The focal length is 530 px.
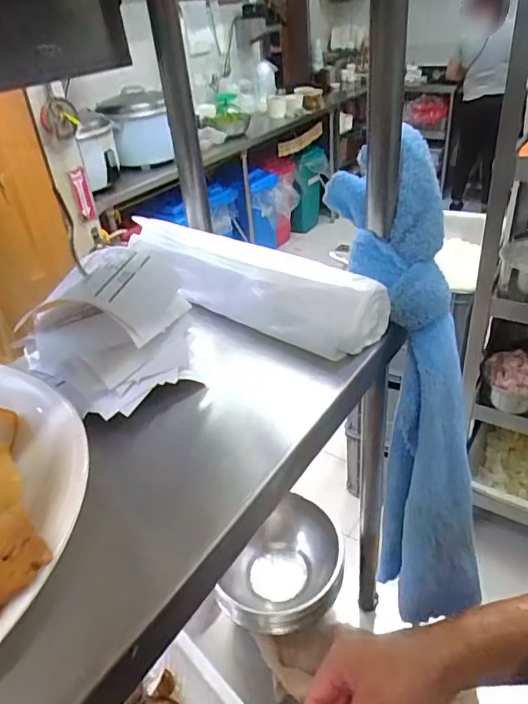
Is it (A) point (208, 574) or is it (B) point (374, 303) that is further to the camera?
(B) point (374, 303)

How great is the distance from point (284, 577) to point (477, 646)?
12.58 inches

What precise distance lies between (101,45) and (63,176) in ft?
5.874

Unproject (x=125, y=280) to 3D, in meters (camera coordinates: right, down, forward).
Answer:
(-0.090, -0.047, 0.345)

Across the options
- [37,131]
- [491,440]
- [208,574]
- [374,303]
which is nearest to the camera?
[208,574]

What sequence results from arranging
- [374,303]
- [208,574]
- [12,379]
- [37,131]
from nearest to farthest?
1. [208,574]
2. [12,379]
3. [374,303]
4. [37,131]

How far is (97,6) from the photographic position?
0.436m

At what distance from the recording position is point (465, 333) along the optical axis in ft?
4.509

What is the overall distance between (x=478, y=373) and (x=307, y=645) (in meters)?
1.052

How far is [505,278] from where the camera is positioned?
4.132 feet

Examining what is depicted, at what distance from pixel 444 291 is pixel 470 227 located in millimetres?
1444

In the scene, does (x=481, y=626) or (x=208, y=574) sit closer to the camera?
(x=208, y=574)

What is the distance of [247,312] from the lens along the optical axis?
427 mm

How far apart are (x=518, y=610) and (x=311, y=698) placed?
0.200 meters

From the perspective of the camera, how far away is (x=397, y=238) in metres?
0.409

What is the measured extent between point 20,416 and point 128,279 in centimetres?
10.8

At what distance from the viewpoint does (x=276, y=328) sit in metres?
0.412

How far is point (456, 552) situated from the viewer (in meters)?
0.524

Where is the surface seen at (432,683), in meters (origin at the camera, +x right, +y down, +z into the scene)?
(0.140, 0.276, 0.440)

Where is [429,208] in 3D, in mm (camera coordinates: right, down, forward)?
(125, -108, 398)

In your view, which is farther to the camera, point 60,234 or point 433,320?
point 60,234

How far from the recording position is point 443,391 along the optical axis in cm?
42.8

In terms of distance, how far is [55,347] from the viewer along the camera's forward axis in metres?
0.330
